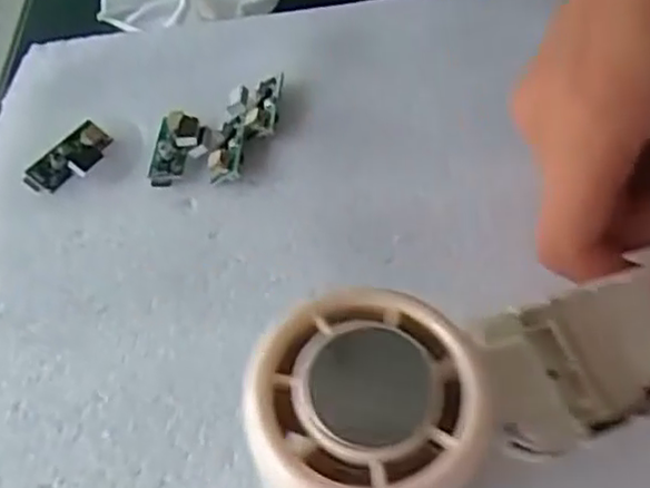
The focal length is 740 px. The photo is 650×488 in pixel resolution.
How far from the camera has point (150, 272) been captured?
0.268 meters

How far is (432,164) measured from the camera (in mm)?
292

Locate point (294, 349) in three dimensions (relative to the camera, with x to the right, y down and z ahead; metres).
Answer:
(-0.007, 0.025, 0.177)

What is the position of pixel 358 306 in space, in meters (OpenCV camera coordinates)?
(0.008, 0.015, 0.183)

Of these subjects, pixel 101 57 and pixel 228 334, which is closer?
pixel 228 334

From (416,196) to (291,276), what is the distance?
0.060 metres

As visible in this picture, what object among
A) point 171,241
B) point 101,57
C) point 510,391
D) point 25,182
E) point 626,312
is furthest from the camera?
point 101,57

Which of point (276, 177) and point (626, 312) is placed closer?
point (626, 312)

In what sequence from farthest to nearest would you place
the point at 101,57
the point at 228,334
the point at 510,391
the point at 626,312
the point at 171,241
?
the point at 101,57 → the point at 171,241 → the point at 228,334 → the point at 626,312 → the point at 510,391

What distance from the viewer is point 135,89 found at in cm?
35.1

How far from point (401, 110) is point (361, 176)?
0.043 meters

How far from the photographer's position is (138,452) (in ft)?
0.734

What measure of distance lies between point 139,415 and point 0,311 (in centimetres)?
7.2

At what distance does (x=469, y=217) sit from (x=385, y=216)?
3.1cm

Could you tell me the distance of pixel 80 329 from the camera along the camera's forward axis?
254mm

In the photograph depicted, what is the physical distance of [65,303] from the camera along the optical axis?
0.863ft

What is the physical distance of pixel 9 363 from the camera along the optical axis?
24.9 centimetres

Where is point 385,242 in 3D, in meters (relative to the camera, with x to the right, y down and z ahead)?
(0.022, -0.001, 0.266)

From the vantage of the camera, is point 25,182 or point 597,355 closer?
point 597,355

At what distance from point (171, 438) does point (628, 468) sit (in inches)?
5.19

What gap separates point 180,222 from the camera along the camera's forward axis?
0.284 m

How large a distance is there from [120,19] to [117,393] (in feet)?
0.868

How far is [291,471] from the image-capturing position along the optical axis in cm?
15.9
